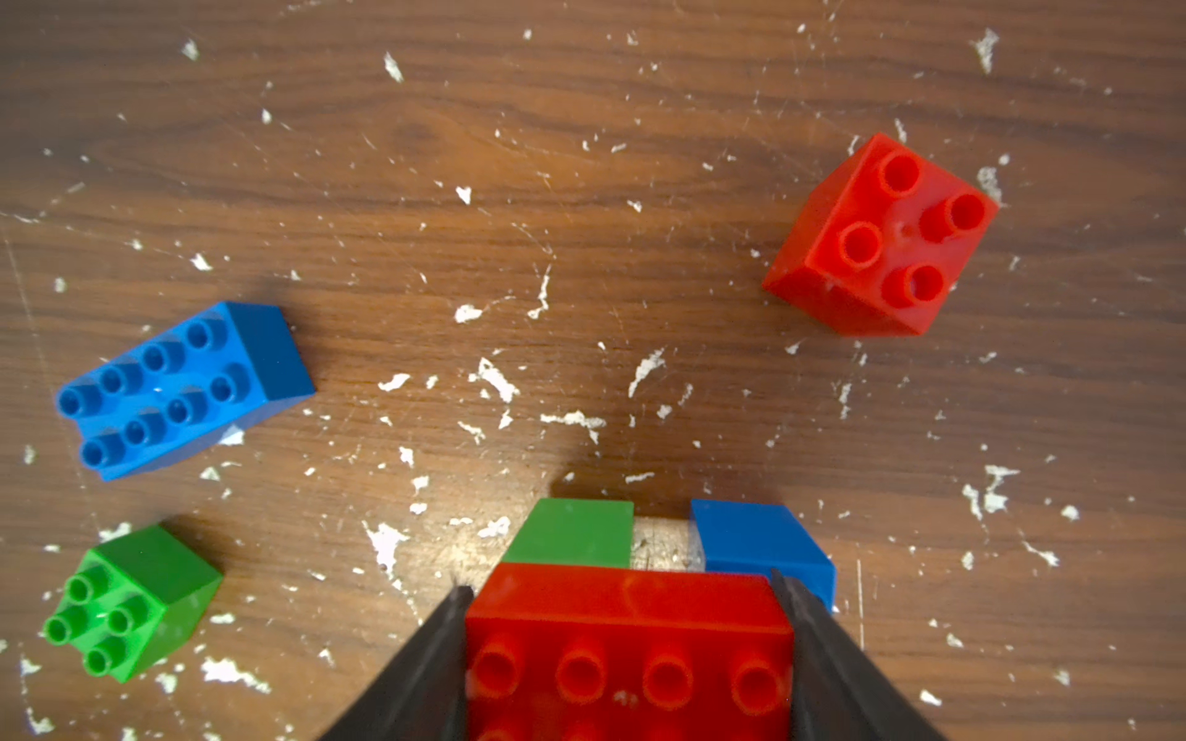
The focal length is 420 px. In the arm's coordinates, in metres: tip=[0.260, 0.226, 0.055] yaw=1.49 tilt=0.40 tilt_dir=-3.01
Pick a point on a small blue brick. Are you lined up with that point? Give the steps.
Small blue brick: at (755, 538)
Spot straight below the gripper: (614, 611)
Offset right in the picture ≈ 0.036 m
Offset up in the picture ≈ 0.008 m
Picture right, in the arm's axes = (cos(yaw), sin(yaw)) = (cos(1.49), sin(1.49)) = (0.081, 0.997)
Picture up, in the arm's axes = (-sin(yaw), cos(yaw)) = (-0.997, 0.081)
Move = offset right × picture right + offset up × picture up = 0.036 × (0.081, 0.997) + 0.008 × (-0.997, 0.081) = (-0.005, 0.037) m
Goal = tip + move = (0.260, 0.226) + (-0.005, 0.037) = (0.255, 0.263) m
Length of the move = √((-0.005)² + 0.037²) = 0.037 m
Lined up (within 0.02 m)? 0.037 ≥ 0.02, so no
